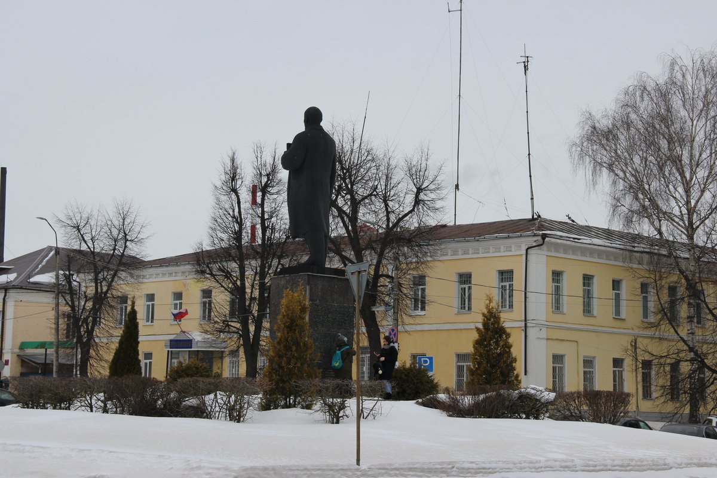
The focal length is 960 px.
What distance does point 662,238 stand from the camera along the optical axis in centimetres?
3425

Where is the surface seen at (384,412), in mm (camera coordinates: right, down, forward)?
(444, 2965, 16453)

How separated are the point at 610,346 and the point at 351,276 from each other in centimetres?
2963

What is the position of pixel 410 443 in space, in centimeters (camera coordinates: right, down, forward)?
(74, 289, 1359)

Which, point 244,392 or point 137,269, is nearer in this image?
point 244,392

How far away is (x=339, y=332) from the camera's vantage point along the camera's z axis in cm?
1830

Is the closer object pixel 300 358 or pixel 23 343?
pixel 300 358

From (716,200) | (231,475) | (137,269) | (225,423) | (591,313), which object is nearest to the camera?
(231,475)

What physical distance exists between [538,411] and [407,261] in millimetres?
19796

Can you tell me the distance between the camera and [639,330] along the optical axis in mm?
41312

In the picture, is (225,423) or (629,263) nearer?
(225,423)

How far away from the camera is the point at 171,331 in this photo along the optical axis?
49.0m

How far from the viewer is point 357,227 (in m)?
37.2

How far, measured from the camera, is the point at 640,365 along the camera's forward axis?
132 ft

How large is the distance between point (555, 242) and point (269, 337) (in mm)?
21365

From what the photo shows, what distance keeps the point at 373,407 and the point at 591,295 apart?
83.5 feet

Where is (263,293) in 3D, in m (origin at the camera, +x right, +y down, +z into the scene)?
(-3.83, 2.19, 38.94)

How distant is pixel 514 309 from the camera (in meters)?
37.5

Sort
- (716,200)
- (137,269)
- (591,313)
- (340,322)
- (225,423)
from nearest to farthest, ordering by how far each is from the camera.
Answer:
(225,423) < (340,322) < (716,200) < (591,313) < (137,269)

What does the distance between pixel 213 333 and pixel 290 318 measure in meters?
22.6

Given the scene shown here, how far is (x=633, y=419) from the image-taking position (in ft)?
82.3

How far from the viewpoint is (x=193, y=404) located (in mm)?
16219

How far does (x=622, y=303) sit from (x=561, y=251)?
4.60m
